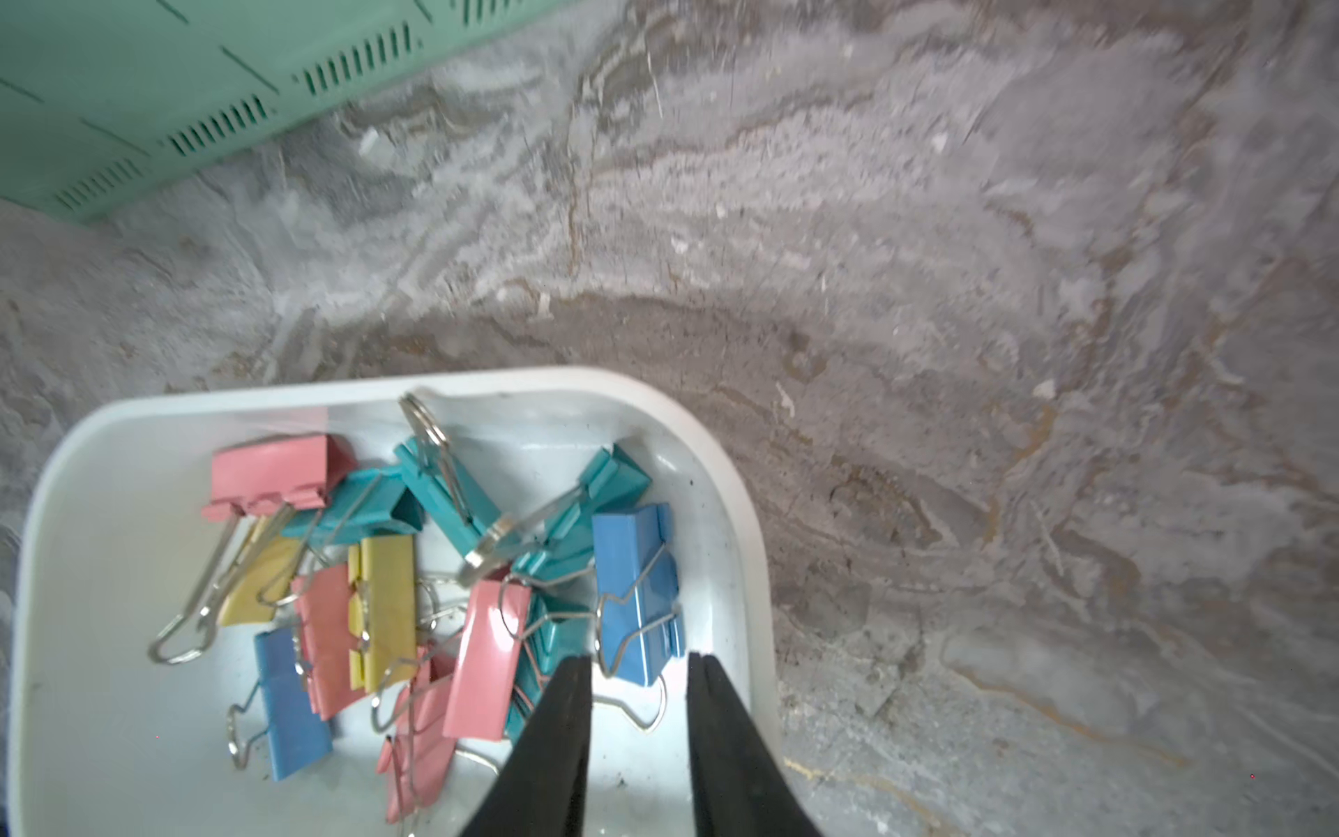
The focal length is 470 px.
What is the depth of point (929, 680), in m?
0.15
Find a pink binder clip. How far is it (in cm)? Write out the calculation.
Pixel: (267, 475)
Edge pixels: (272, 441), (281, 505)
Span in the image = sqrt((281 - 272)**2 + (505 - 441)**2) = 65 px
Physical span ~ 2.4 cm
Depth = focal length * physical span / span in the image = 470 * 2.4 / 65 = 17.4 cm
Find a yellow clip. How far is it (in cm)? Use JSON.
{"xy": [383, 605], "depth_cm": 17.9}
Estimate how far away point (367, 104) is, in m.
0.22
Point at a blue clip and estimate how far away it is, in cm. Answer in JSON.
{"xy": [639, 629], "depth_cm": 14.7}
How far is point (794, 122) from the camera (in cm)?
17.4
